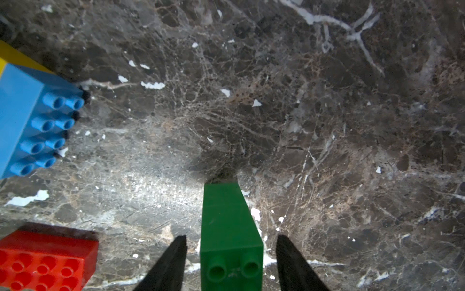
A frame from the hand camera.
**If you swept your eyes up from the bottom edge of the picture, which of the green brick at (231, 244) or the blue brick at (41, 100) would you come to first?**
the green brick

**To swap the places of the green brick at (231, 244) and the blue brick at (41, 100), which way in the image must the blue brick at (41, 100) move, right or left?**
right

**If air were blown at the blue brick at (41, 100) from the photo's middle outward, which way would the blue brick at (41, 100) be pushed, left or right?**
left

